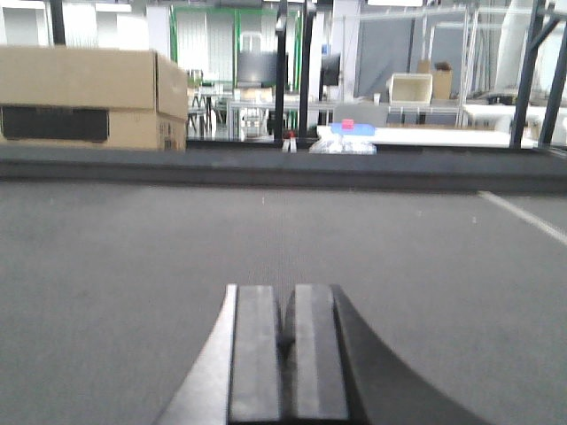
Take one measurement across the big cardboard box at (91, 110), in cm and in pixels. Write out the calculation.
Physical size ≈ 20.2 cm
Opposite edges: (90, 145), (95, 49)
Size in pixels = sqrt((95 - 90)^2 + (145 - 49)^2) = 96 px
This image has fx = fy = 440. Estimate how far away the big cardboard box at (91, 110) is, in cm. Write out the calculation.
Distance = focal length * physical size / size in pixels = 440 * 20.2 / 96 = 92.6 cm
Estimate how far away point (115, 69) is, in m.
0.94
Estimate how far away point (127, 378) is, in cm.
36.5
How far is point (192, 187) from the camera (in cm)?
95.1
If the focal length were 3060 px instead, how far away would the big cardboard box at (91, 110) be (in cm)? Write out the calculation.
Distance = focal length * physical size / size in pixels = 3060 * 20.2 / 96 = 643.9 cm
